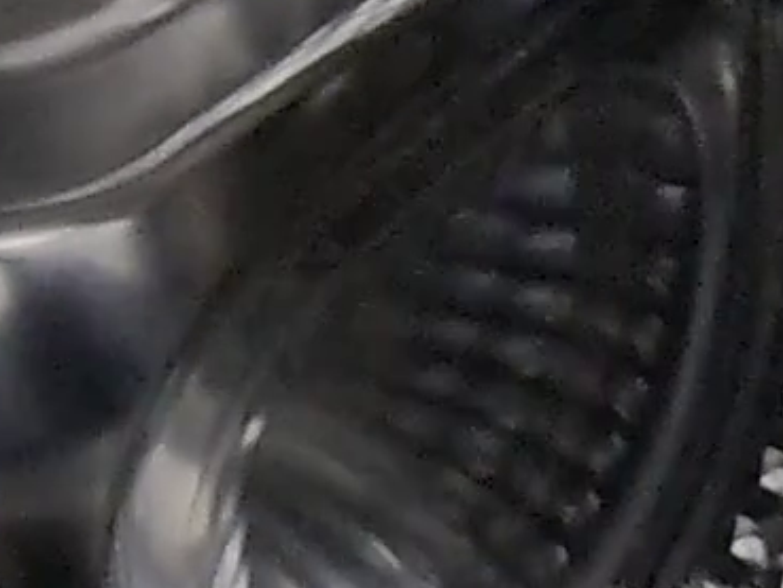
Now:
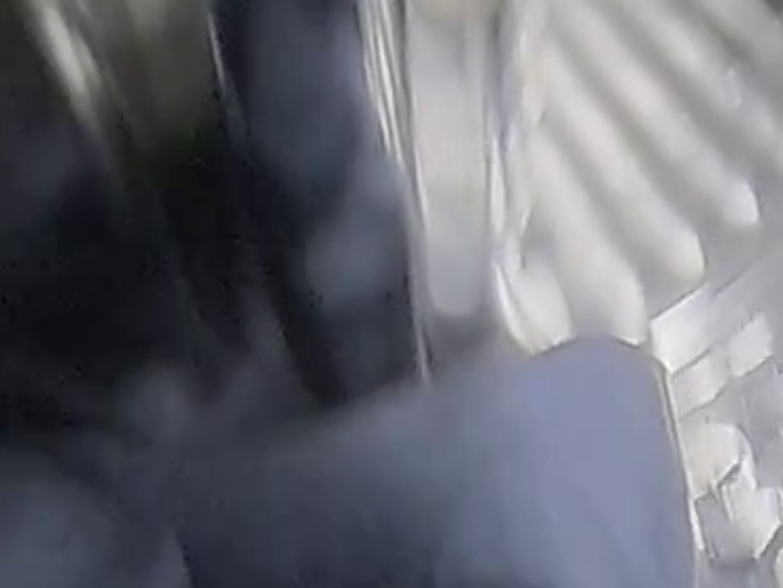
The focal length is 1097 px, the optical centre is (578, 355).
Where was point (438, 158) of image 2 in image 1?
out of view
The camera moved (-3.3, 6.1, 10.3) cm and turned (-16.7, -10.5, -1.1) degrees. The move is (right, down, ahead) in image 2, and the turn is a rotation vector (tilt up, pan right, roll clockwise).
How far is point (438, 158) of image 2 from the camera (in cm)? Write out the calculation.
In image 1: out of view, so can't triangulate
Depth by eye ≈ 24.8 cm
